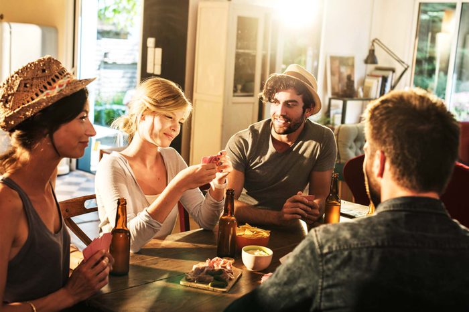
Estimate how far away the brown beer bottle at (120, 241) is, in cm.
178.4
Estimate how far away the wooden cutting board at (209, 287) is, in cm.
170.7
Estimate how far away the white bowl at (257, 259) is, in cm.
187.0
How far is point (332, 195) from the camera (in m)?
2.39
